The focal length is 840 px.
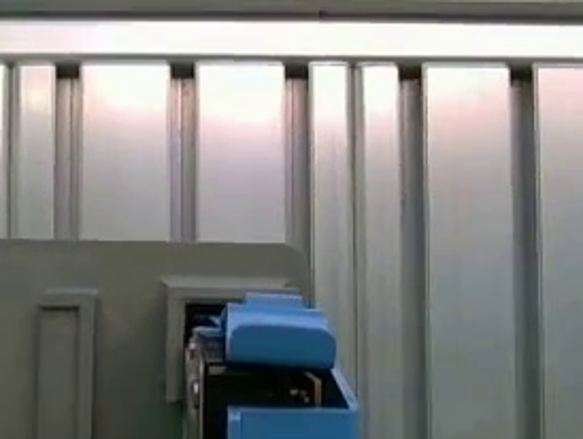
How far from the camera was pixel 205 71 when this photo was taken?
0.29m

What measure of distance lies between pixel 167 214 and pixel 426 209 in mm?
90

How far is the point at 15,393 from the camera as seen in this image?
0.27 metres

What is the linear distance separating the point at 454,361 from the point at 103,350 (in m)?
0.12

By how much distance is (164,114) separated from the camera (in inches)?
11.37

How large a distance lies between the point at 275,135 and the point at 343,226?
0.130 feet

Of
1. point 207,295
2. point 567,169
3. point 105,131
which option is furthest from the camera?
point 567,169

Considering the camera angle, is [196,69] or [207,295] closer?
[207,295]

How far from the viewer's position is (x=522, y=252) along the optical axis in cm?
30.7

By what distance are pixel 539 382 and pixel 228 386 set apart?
199 mm

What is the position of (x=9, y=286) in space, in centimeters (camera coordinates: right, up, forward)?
(-9.3, -2.2, 26.8)

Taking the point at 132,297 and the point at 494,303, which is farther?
the point at 494,303

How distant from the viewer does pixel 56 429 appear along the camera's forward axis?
0.26 meters

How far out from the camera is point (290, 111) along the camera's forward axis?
0.979 feet

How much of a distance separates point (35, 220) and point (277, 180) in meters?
0.08

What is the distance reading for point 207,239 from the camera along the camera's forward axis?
0.944 feet

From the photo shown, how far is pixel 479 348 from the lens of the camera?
0.983ft

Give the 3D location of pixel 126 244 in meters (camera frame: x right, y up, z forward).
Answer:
(-0.055, -0.008, 0.277)

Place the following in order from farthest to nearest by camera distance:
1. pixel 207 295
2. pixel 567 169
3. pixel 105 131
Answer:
pixel 567 169, pixel 105 131, pixel 207 295

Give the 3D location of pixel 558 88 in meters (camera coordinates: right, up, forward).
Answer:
(0.094, 0.046, 0.310)

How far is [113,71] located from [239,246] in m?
0.07

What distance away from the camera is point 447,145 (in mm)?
303

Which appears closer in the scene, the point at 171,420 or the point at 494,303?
the point at 171,420
